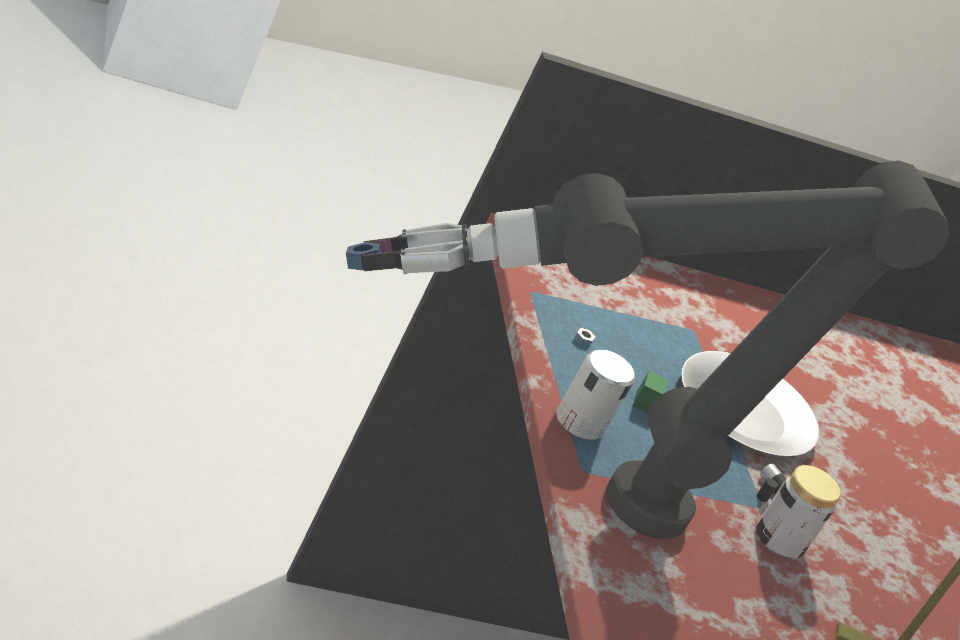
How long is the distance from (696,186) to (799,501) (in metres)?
0.735

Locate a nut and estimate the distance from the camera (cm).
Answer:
(358, 253), 231.7 cm

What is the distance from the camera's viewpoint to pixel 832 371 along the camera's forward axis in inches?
124.38

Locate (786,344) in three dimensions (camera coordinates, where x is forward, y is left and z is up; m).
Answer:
(2.476, -0.386, -0.031)

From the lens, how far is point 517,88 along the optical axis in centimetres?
561.3

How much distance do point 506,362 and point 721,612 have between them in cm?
93.9

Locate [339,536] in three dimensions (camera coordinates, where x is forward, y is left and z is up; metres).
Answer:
(3.617, 0.258, -0.398)

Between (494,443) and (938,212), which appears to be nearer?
(938,212)

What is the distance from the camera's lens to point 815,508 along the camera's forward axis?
2655 millimetres

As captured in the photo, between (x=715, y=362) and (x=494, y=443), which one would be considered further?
(x=494, y=443)

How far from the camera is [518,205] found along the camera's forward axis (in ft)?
10.509

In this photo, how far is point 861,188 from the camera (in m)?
2.393

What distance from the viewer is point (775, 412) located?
2985 mm

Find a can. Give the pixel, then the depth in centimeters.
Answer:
(595,395), 268.9 centimeters

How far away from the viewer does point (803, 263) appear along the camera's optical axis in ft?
10.980

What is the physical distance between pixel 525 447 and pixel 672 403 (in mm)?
966

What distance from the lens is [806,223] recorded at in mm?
2351

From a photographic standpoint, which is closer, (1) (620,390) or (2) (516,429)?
(1) (620,390)

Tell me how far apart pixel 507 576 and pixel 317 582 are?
1.180 ft
